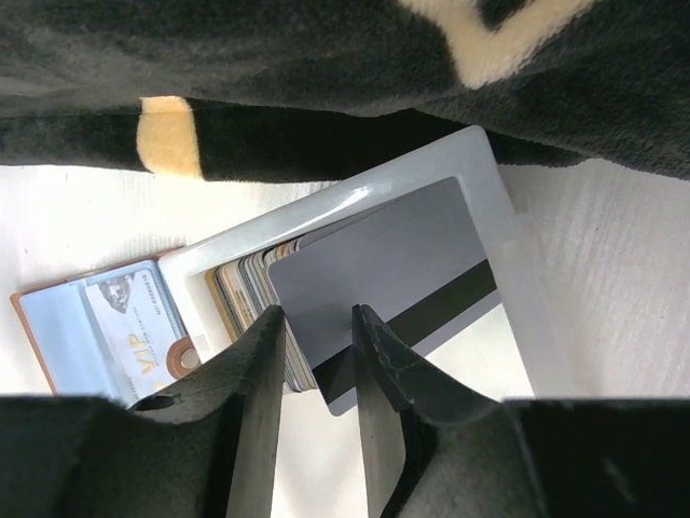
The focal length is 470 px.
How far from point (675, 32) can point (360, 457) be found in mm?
229

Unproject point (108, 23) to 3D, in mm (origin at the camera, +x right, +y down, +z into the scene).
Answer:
(-46, -46, 88)

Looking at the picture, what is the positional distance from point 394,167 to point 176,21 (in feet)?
0.272

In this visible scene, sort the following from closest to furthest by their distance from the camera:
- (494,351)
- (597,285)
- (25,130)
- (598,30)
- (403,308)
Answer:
1. (598,30)
2. (403,308)
3. (597,285)
4. (494,351)
5. (25,130)

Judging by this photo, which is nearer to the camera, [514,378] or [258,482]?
[258,482]

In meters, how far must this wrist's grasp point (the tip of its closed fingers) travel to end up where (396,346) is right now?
0.049

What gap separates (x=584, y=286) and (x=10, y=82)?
22.1cm

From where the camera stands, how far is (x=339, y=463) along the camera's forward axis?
0.260 m

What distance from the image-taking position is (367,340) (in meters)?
0.111

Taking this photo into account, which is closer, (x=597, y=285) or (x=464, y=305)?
(x=464, y=305)

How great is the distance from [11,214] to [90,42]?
270mm

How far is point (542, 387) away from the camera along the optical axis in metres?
0.190

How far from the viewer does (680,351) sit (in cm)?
18.8

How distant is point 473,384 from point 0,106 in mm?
276

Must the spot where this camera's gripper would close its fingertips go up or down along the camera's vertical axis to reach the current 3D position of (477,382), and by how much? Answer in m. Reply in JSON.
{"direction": "down", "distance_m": 0.040}

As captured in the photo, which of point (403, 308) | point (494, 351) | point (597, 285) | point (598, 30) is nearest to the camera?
point (598, 30)

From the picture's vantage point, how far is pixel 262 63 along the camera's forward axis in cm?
10.5

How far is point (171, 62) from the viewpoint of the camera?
0.326ft

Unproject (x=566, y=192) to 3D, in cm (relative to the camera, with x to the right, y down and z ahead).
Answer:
(8.7, -2.6, 18.6)

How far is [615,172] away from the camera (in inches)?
7.03

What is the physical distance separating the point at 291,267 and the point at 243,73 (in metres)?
0.058

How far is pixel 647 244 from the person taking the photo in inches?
7.16

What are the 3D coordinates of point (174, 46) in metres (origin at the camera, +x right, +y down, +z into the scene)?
(-0.034, -0.042, 0.091)

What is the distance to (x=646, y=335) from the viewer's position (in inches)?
7.49

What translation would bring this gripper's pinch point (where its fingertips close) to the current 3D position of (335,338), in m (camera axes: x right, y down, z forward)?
(0.006, 0.009, 0.004)

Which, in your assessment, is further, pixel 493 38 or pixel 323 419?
pixel 323 419

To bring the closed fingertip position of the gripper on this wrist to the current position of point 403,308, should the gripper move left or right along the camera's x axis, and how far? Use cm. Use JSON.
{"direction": "right", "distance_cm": 2.9}
